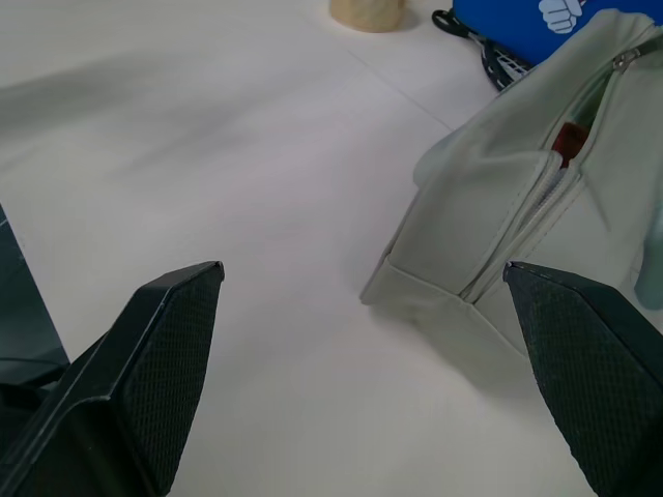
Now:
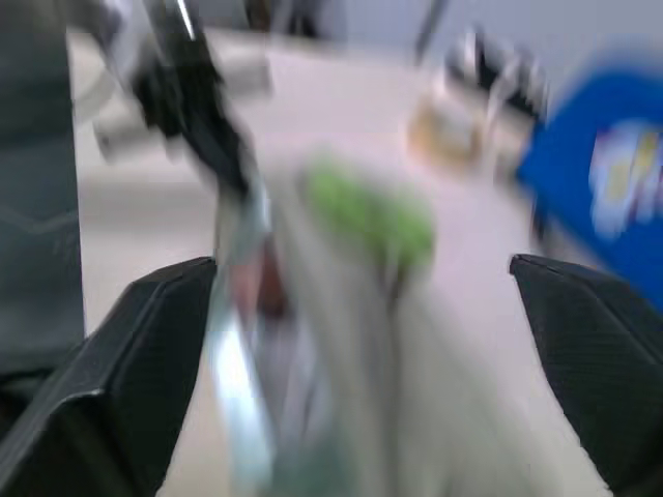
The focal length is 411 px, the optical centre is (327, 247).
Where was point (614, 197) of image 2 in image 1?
out of view
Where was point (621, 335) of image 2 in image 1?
on the gripper
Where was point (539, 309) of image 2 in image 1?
on the gripper
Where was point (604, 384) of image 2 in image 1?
on the gripper
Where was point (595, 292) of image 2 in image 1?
on the gripper
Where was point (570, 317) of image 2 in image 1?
on the gripper
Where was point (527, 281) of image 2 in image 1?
on the gripper
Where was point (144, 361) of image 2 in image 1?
on the gripper
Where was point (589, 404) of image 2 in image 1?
on the gripper
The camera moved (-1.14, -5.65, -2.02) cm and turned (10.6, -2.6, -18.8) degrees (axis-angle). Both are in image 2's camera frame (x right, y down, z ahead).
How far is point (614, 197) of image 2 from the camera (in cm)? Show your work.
Same point in image 1: out of view, so can't triangulate
Depth ≈ 45.4 cm
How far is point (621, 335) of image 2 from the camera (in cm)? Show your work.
Same point in image 1: it moves with the camera, so can't triangulate
Depth ≈ 6.3 cm
